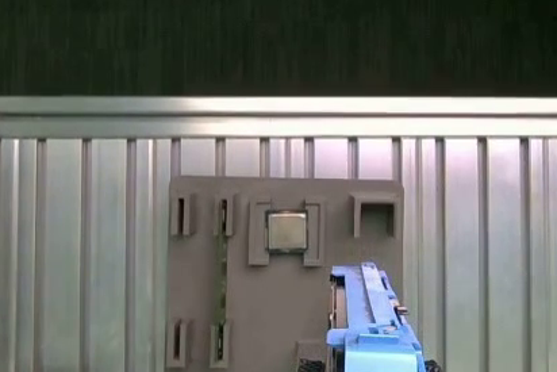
**Question:** Hey, how wide's the small square silver processor chip (cm)?
**Answer:** Around 3.3 cm

